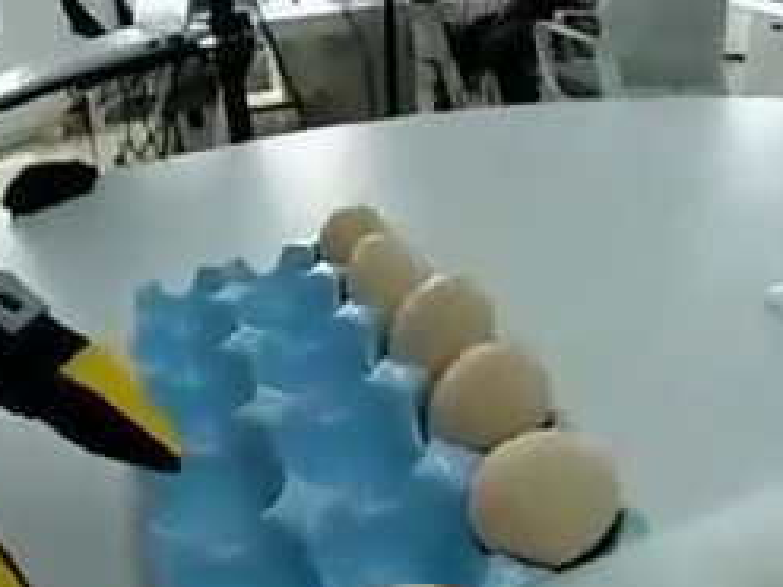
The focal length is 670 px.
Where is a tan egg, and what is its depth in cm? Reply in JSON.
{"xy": [546, 490], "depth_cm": 18.4}
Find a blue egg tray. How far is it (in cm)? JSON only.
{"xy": [315, 499], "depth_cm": 20.0}
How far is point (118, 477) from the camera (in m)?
0.262
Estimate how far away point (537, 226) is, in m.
0.443
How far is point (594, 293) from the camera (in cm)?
36.9
